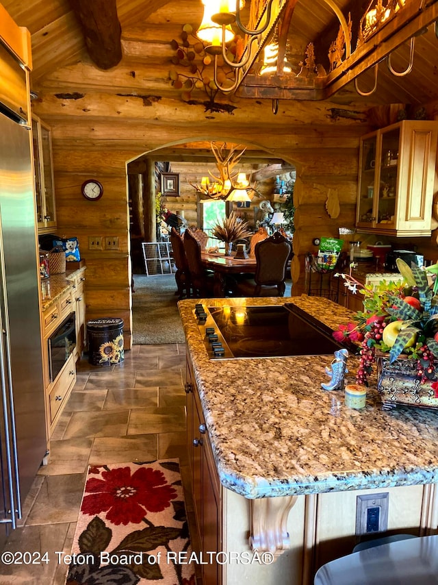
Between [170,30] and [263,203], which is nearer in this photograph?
[170,30]

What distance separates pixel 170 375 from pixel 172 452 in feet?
4.42

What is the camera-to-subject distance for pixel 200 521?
175 centimetres

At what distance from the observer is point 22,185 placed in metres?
2.07

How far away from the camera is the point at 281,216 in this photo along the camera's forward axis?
1105 cm

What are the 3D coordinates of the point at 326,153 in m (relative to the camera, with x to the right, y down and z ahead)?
(1.13, -1.47, 4.60)

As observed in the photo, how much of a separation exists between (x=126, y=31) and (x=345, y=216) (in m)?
2.85

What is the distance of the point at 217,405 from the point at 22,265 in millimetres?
1318

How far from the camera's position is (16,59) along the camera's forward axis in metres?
2.06

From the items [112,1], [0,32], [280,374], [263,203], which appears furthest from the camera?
[263,203]

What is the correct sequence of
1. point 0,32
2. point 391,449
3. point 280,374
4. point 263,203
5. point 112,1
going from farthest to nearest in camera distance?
point 263,203 > point 112,1 > point 0,32 > point 280,374 > point 391,449

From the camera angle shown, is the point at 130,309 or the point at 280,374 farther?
the point at 130,309

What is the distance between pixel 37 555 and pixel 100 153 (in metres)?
3.47

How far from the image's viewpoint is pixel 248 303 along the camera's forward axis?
2.63 m

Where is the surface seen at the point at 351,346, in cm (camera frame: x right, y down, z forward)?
(55, 22, 179)

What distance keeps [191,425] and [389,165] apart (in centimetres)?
332

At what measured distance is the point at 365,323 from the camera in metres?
1.31

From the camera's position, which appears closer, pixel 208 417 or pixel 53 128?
pixel 208 417

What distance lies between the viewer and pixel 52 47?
353 centimetres

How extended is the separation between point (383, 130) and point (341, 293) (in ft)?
5.44

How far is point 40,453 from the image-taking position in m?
2.41

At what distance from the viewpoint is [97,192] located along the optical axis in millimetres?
4305

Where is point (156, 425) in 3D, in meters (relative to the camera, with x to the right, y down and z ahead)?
(-0.44, 0.94, 3.06)
